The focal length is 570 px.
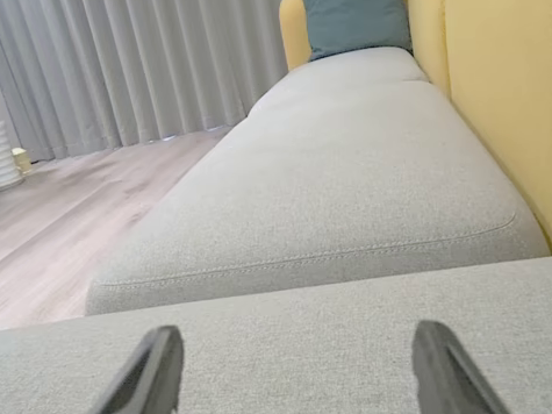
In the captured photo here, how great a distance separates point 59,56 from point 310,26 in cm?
197.0

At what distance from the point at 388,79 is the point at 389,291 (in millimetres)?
1290

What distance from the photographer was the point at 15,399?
14.76 inches

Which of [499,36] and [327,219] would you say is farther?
[499,36]

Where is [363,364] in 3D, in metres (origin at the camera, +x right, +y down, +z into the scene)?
(0.050, 0.090, 0.320)

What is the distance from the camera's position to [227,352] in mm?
369

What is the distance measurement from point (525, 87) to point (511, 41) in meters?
0.086

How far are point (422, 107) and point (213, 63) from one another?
2835 mm

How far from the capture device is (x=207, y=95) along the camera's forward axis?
3.877 metres

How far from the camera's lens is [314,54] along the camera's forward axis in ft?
9.023

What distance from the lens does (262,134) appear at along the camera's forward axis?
1.191 meters

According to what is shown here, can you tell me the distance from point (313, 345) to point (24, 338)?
28.0cm

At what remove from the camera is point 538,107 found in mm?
664

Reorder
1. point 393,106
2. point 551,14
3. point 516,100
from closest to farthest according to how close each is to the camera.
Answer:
point 551,14 → point 516,100 → point 393,106

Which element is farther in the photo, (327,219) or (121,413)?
(327,219)

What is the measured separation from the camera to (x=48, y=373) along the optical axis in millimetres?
403

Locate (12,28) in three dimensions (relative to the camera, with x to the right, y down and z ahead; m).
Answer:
(-1.697, -1.135, 3.931)

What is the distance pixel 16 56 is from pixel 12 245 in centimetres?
219.3

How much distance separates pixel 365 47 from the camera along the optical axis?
2653 mm

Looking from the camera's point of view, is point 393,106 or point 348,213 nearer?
point 348,213

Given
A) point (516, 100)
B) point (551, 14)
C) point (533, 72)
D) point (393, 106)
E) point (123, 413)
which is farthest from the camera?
point (393, 106)

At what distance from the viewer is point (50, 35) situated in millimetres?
3913

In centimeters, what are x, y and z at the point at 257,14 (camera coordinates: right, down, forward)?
(-10.8, -114.5, 368.0)
